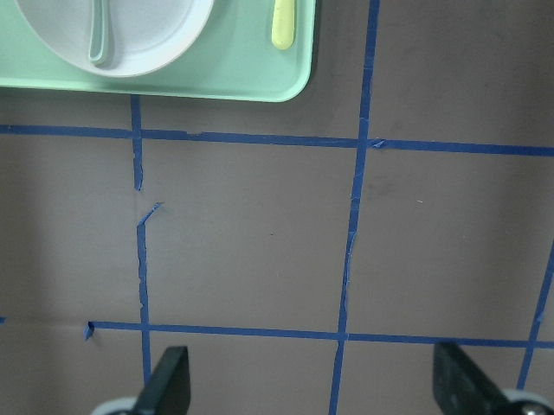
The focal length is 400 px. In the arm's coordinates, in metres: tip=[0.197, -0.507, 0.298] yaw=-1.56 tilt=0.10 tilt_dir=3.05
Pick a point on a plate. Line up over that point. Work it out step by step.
Plate: pixel (152, 32)
Going straight down, the gripper lands at: (294, 205)
Gap right in the image ≈ -0.140 m
Gap up in the image ≈ 0.184 m
Image right, in the arm's axes = (cos(yaw), sin(yaw)) = (cos(-1.56), sin(-1.56)) = (0.011, -1.000)
Image up, in the arm's axes = (-sin(yaw), cos(yaw)) = (1.000, 0.011)
Move = gap right × image right + gap up × image up = -0.140 × (0.011, -1.000) + 0.184 × (1.000, 0.011) = (0.182, 0.142) m
Target = tip + move = (0.197, -0.507) + (0.182, 0.142) = (0.379, -0.365) m
Length of the move = √(0.182² + 0.142²) = 0.231 m
Lined up before the move (within 0.02 m)? 0.231 ≥ 0.02, so no
